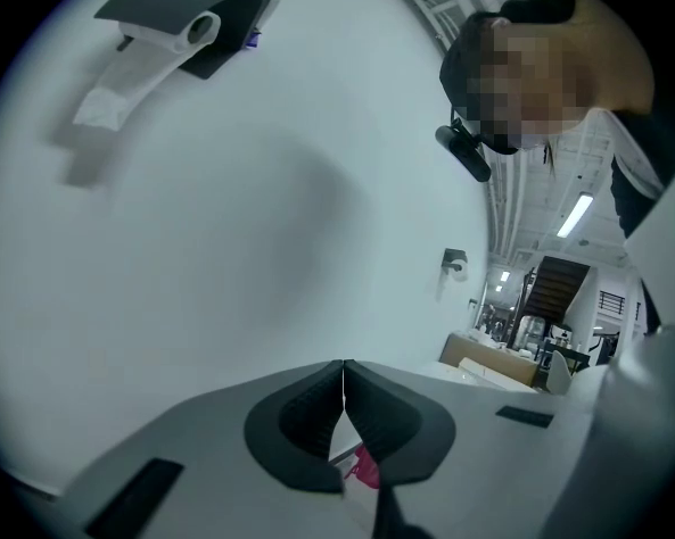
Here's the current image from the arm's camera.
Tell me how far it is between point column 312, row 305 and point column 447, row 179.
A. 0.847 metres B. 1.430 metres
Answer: A. 0.847 metres
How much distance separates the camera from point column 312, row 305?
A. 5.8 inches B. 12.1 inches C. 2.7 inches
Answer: B. 12.1 inches
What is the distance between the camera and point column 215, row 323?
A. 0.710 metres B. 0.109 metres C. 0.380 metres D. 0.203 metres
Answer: D. 0.203 metres
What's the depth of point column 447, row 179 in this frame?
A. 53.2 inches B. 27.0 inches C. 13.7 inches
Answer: B. 27.0 inches
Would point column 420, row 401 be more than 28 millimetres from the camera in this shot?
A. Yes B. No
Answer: A. Yes
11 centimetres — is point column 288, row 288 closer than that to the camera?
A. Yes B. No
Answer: B. No
